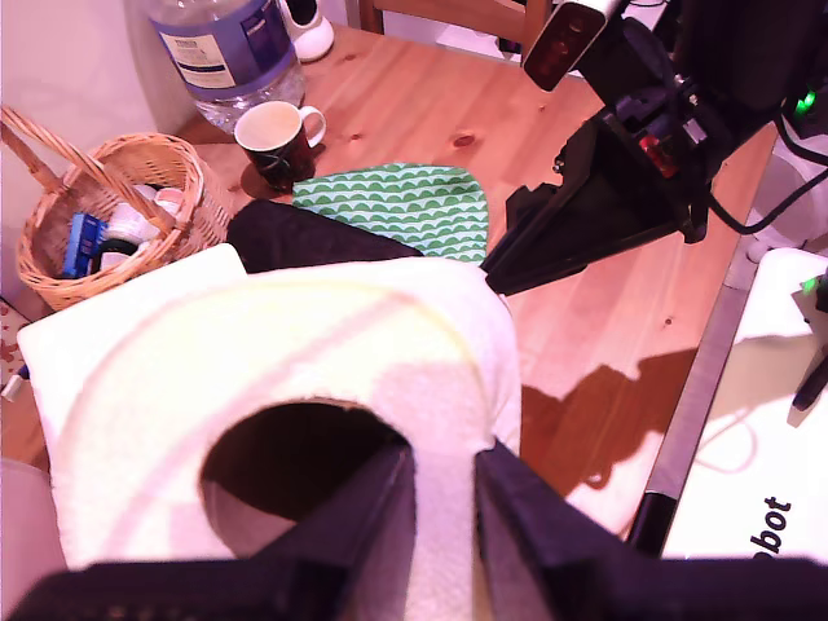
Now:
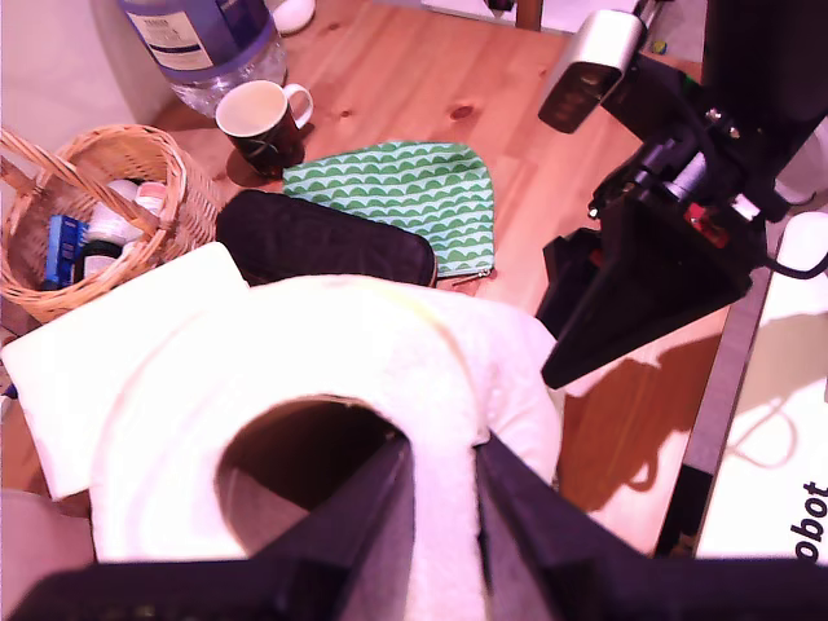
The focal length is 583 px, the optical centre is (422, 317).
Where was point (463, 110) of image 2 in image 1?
[465, 139]
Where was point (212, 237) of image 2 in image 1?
[223, 240]
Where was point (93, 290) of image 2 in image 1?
[108, 281]
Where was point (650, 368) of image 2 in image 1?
[628, 380]
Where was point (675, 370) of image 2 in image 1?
[650, 387]
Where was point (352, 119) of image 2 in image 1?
[361, 142]
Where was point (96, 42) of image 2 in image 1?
[128, 57]
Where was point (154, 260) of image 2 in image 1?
[167, 258]
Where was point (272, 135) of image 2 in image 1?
[285, 151]
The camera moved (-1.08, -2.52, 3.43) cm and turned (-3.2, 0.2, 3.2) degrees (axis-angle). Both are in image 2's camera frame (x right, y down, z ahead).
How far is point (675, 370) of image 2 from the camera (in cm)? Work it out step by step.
Same point in image 1: (650, 387)
Lens distortion: small
With the camera's turn undone = (650, 387) rotated by (3.2, -0.2, -3.2) degrees = (649, 341)
Parallax in y = 341 − 370 = -29 px
Pixels from centre = 341 − 317 = 24 px
Depth = (focal length × move down − pixels from centre × move ahead) ÷ parallax = (583 × (-2.52) − 24 × 3.43) ÷ (-29) = (-1469.16 − 82.32) ÷ (-29) = -1551.48 ÷ (-29) = 53.5 cm
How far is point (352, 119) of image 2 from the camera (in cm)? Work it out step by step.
Same point in image 1: (361, 142)
Lens distortion: small
With the camera's turn undone = (361, 142) rotated by (3.2, -0.2, -3.2) degrees = (347, 110)
Parallax in y = 110 − 119 = -9 px, too small to triangulate
Estimated depth ≈ 73.7 cm
